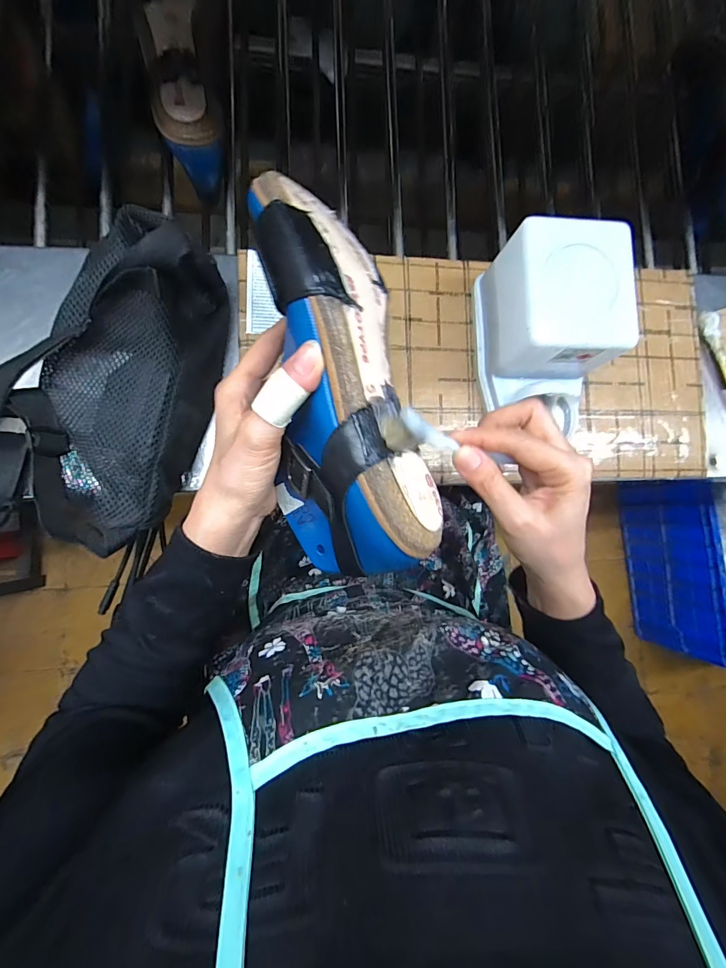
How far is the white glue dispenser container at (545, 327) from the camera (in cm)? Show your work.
Endpoints: (566, 217), (568, 438)
Real size ≈ 20.3 cm
Size in the image = √((568 - 566)² + (438 - 217)²) = 221 px
Focal length ≈ 410 px
Depth = focal length · real size / size in the image = 410 · 20.3 / 221 = 37.7 cm
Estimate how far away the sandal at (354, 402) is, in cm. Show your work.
Endpoints: (273, 171), (379, 575)
Real size ≈ 24.0 cm
Size in the image = √((379 - 273)² + (575 - 171)²) = 418 px
Depth = focal length · real size / size in the image = 410 · 24.0 / 418 = 23.5 cm
